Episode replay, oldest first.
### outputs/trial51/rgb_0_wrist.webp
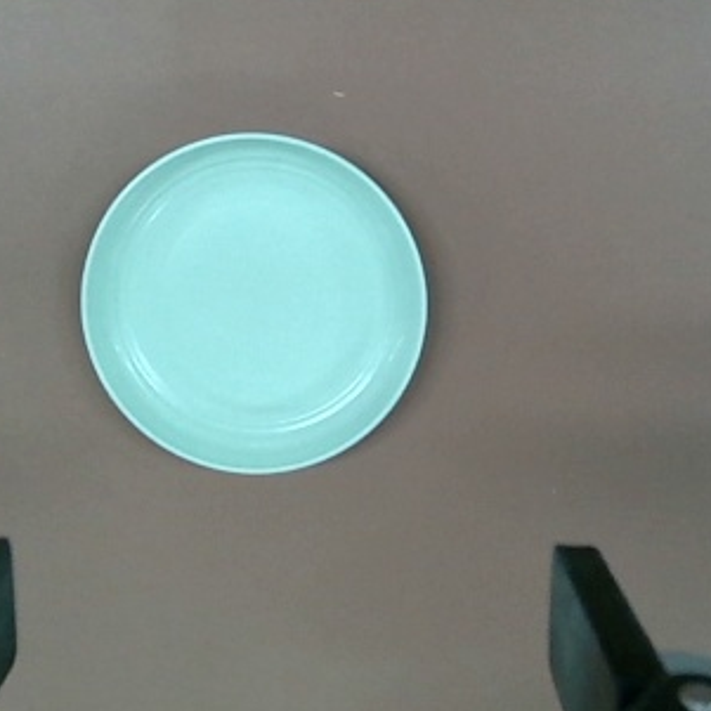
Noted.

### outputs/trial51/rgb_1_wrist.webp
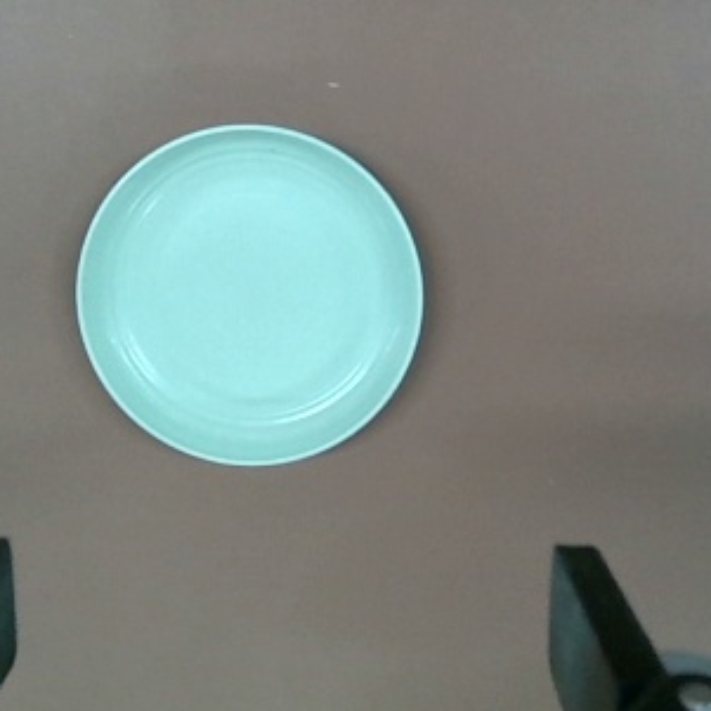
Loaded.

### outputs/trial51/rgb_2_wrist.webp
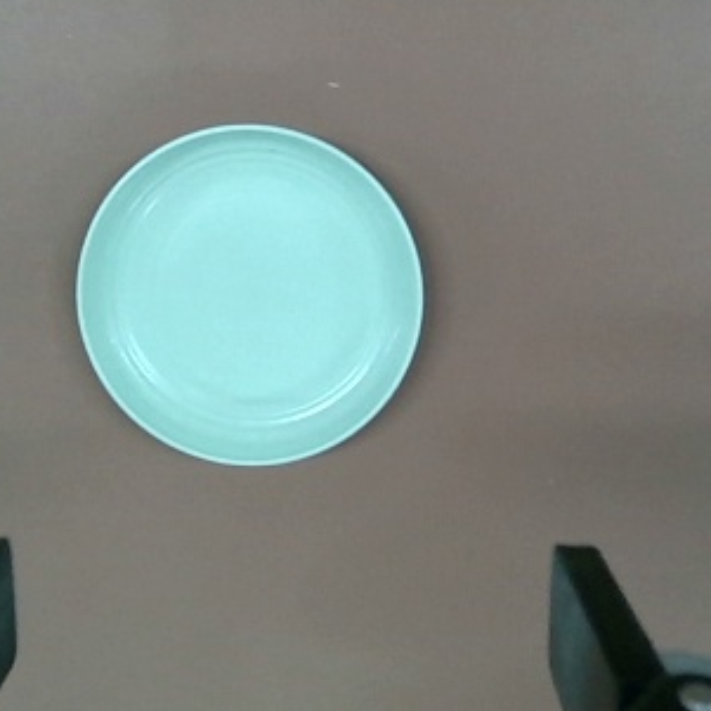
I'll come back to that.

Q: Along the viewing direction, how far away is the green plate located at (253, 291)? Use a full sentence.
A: The green plate located at (253, 291) has a depth from the camera of 0.542 m.
